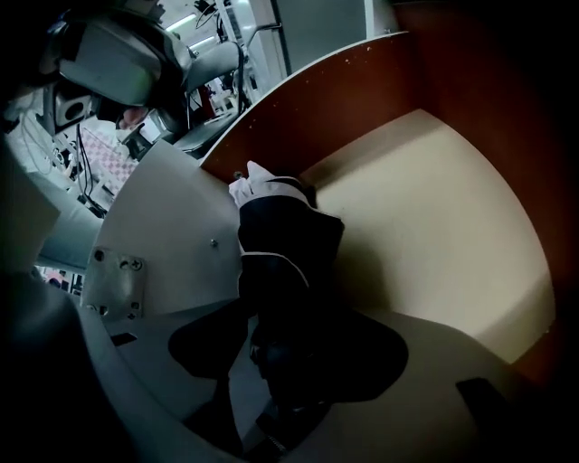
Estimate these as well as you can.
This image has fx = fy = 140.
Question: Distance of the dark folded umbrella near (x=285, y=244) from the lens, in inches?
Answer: about 4.2 inches

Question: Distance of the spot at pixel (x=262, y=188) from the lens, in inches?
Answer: about 4.6 inches

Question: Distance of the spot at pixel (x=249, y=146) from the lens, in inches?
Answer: about 5.6 inches

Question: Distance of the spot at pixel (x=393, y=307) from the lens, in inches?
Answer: about 3.7 inches

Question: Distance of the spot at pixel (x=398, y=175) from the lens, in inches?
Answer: about 4.6 inches

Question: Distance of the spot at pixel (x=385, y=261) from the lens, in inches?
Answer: about 4.3 inches

